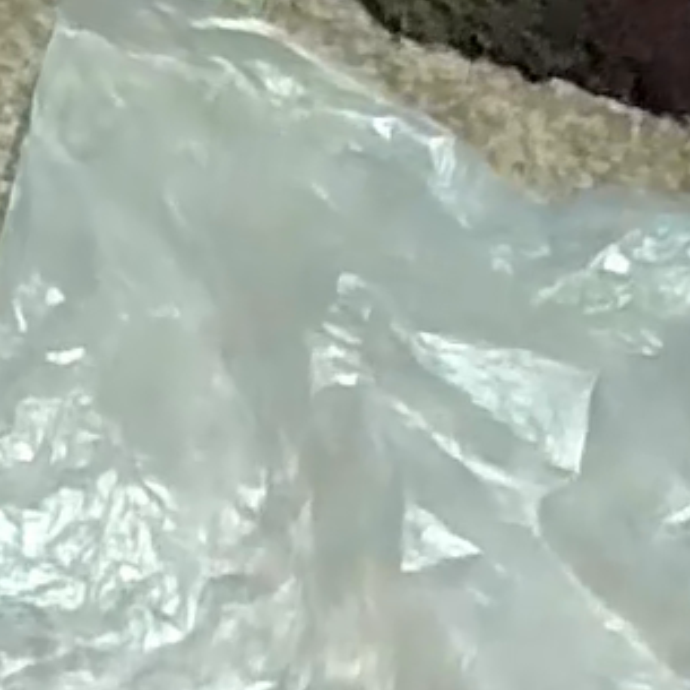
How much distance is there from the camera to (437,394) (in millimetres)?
462

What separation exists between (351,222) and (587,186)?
13.1 cm

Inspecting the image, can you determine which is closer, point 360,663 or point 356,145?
point 360,663

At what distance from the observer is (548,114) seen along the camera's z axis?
23.71 inches

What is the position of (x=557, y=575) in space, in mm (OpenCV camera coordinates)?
(72, 78, 447)

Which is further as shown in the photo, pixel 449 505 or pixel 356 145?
pixel 356 145

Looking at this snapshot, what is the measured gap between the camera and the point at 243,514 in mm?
452

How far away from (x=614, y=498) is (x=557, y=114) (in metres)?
0.219

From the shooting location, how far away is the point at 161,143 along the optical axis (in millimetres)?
504

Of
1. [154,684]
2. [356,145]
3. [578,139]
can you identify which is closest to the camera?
[154,684]

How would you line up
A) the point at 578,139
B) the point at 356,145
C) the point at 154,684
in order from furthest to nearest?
the point at 578,139, the point at 356,145, the point at 154,684

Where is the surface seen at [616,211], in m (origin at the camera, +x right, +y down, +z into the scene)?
(0.117, -0.058, 0.545)

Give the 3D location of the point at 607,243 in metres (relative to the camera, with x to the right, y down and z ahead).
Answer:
(0.110, -0.043, 0.531)

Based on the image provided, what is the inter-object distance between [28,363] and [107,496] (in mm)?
57

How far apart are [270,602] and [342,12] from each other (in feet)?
1.063

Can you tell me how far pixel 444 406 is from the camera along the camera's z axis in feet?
1.514

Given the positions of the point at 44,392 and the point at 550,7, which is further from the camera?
the point at 550,7

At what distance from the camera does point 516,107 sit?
1.980 feet

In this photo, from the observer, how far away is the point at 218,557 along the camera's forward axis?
1.462 feet

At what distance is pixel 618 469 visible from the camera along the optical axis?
46.2cm

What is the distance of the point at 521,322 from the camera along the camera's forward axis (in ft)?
1.692

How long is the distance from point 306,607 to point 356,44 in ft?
1.012

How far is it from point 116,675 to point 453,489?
129 mm
